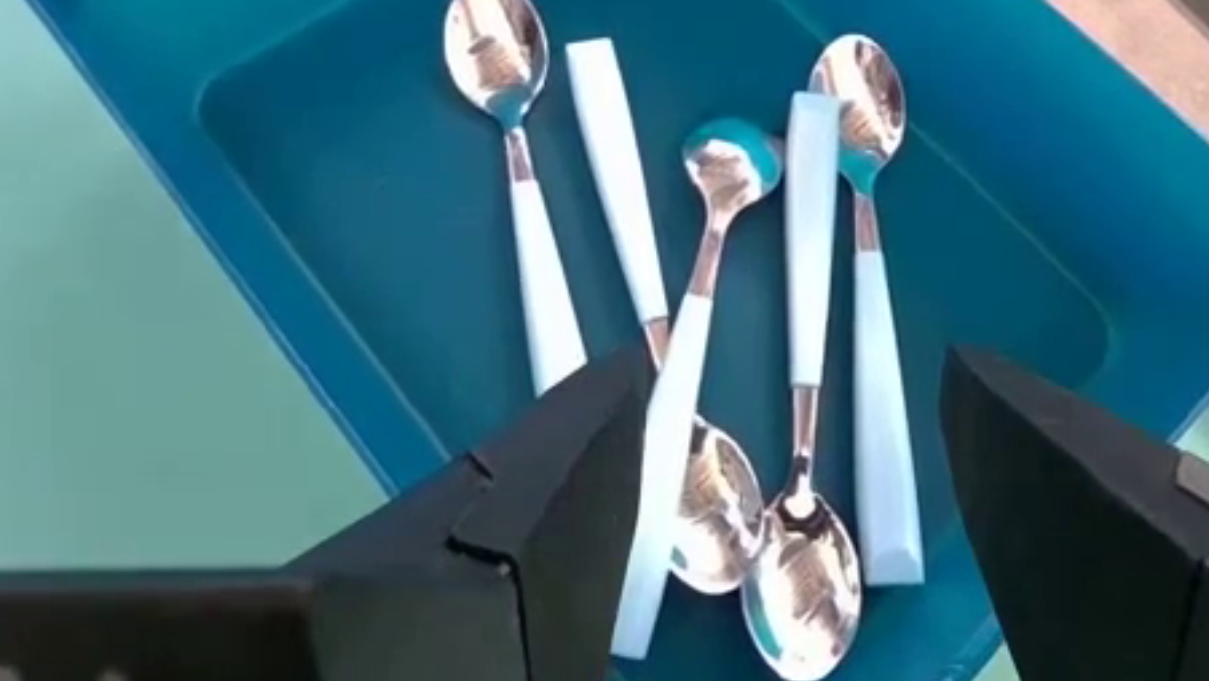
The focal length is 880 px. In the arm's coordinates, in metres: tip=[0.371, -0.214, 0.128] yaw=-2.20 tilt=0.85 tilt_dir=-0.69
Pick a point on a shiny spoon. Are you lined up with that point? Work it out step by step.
Shiny spoon: pixel (805, 577)
Spot straight below the gripper: (745, 540)
Offset right in the image ≈ 0.014 m
Offset up in the image ≈ -0.008 m
Image right, in the arm's axes = (cos(yaw), sin(yaw)) = (cos(-2.20), sin(-2.20)) = (-0.589, -0.808)
Image up, in the arm's axes = (-sin(yaw), cos(yaw)) = (0.808, -0.589)
Move = offset right * image right + offset up * image up = 0.014 * (-0.589, -0.808) + (-0.008) * (0.808, -0.589) = (-0.015, -0.007) m
Target = tip + move = (0.371, -0.214) + (-0.015, -0.007) = (0.356, -0.221) m
Length of the move = sqrt((-0.015)^2 + (-0.007)^2) = 0.017 m
Lined up (within 0.02 m)? 0.017 < 0.02, so yes
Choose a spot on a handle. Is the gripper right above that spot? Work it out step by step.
Handle: pixel (687, 352)
Spot straight below the gripper: (745, 540)
Offset right in the image ≈ -0.015 m
Offset up in the image ≈ 0.046 m
Image right, in the arm's axes = (cos(yaw), sin(yaw)) = (cos(-2.20), sin(-2.20)) = (-0.589, -0.808)
Image up, in the arm's axes = (-sin(yaw), cos(yaw)) = (0.808, -0.589)
Move = offset right * image right + offset up * image up = -0.015 * (-0.589, -0.808) + 0.046 * (0.808, -0.589) = (0.046, -0.015) m
Target = tip + move = (0.371, -0.214) + (0.046, -0.015) = (0.417, -0.229) m
Length of the move = sqrt(0.046^2 + (-0.015)^2) = 0.048 m
Lined up (within 0.02 m)? 0.048 >= 0.02, so no
